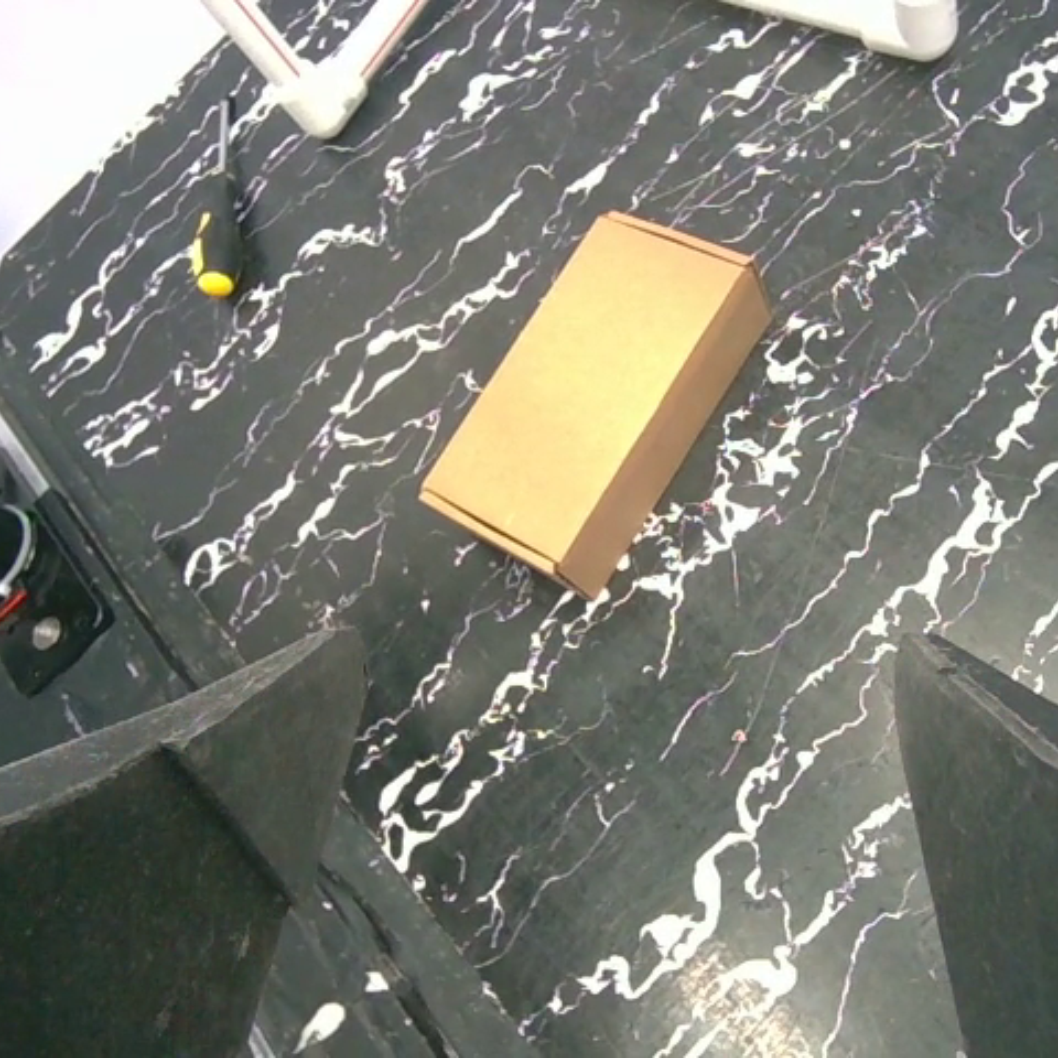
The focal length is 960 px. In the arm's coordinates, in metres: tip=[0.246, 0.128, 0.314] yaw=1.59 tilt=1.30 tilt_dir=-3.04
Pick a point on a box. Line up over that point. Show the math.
Box: at (602, 395)
Spot straight below the gripper: (844, 847)
Error right in the picture ≈ -0.092 m
Error up in the picture ≈ 0.210 m
Picture right, in the arm's axes = (cos(yaw), sin(yaw)) = (cos(1.59), sin(1.59)) = (-0.019, 1.000)
Picture up, in the arm's axes = (-sin(yaw), cos(yaw)) = (-1.000, -0.019)
Move = error right × picture right + error up × picture up = -0.092 × (-0.019, 1.000) + 0.210 × (-1.000, -0.019) = (-0.208, -0.096) m
Target = tip + move = (0.246, 0.128) + (-0.208, -0.096) = (0.038, 0.032) m
Length of the move = √((-0.208)² + (-0.096)²) = 0.229 m
Lined up to begin with (within 0.02 m)? 0.229 ≥ 0.02, so no
